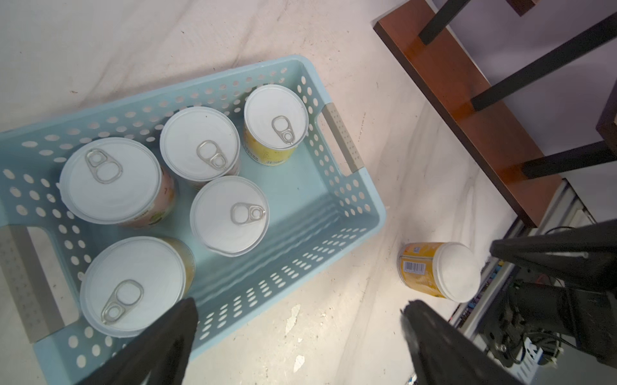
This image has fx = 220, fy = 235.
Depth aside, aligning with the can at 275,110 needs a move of 32 mm to the left and 52 mm up.
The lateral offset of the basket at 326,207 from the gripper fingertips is 34 mm to the right.
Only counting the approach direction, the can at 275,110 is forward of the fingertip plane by 201 mm.
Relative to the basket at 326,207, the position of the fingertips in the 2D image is lower.
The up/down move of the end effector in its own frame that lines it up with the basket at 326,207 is 75 mm down.
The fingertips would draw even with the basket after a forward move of 205 mm.
